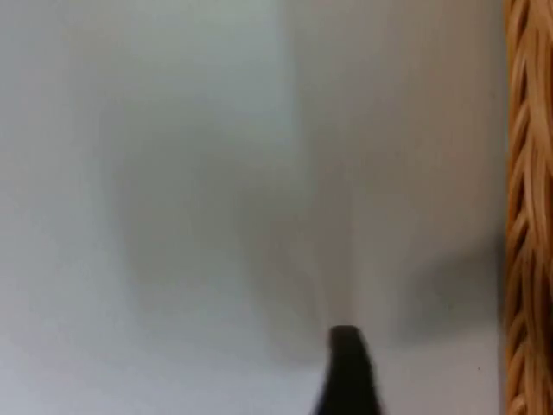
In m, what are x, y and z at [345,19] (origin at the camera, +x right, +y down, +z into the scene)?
(0.014, -0.042, 0.113)

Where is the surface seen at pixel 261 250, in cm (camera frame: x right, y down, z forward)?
(-0.4, 0.8, 12.0)

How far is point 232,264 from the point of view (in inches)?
4.71

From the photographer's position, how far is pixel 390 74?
118mm

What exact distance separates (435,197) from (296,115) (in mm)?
40

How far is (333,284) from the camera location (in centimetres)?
12.7

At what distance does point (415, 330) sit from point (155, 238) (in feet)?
0.23

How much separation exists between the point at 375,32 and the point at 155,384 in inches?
3.64

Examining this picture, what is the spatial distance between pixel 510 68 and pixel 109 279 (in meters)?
0.10

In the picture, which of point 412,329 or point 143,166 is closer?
point 143,166

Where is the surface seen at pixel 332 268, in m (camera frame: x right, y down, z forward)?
(0.012, 0.012, 0.126)

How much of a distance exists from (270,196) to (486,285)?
6.2cm

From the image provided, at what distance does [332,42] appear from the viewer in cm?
11.3

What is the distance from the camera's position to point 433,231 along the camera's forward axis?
0.13m

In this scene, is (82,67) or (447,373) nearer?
(82,67)

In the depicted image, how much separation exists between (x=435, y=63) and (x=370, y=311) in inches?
2.37

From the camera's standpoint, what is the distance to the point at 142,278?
0.12 m

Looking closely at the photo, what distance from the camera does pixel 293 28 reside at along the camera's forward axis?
11.1 centimetres

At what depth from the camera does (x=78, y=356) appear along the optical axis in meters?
0.12

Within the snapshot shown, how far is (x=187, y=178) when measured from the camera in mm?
113
